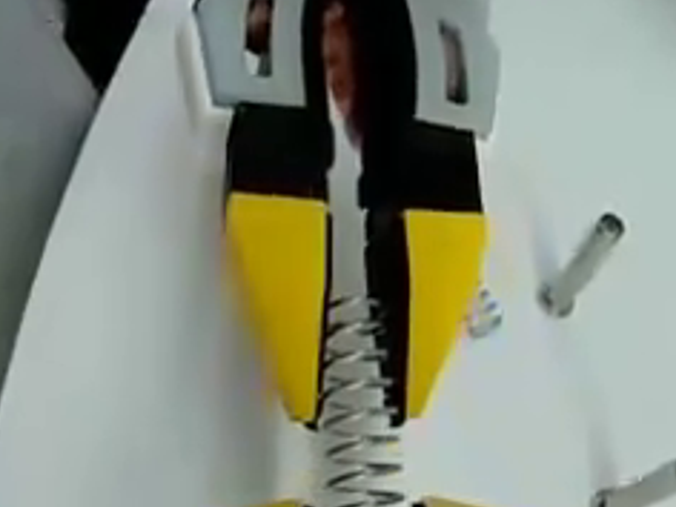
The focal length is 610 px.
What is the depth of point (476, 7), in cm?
15.8
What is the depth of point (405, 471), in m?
0.210
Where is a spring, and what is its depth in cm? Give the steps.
Position in the image: (359, 439)
Edges: (318, 419), (387, 416)
Apparent size = √((387 - 318)² + (419 - 416)²) = 69 px
True size ≈ 1.5 cm
Distance from the camera = focal length × true size / apparent size = 610 × 1.5 / 69 = 13.3 cm
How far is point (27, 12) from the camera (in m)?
0.259
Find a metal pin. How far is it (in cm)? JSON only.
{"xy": [557, 296], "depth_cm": 25.1}
